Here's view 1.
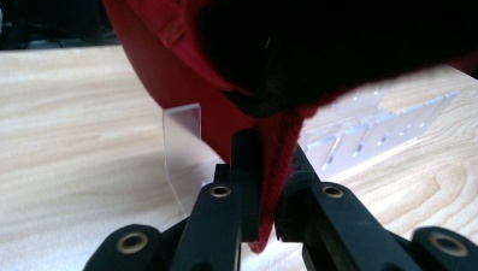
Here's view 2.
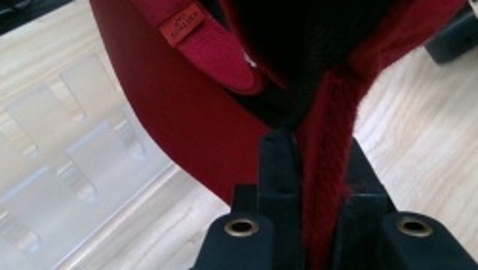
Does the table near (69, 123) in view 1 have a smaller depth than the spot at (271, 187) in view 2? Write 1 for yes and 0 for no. 0
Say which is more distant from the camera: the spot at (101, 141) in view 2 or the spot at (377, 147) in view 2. spot at (377, 147) in view 2
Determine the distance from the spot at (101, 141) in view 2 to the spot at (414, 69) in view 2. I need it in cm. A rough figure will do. 26
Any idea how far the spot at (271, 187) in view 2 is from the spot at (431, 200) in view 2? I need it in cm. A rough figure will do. 20
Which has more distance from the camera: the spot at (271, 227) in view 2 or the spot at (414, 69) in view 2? spot at (414, 69) in view 2
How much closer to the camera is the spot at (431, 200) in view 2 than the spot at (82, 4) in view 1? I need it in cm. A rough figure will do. 99
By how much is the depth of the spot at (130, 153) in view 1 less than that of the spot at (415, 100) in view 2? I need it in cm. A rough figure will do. 9
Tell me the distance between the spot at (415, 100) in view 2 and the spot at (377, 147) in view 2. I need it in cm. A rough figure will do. 6
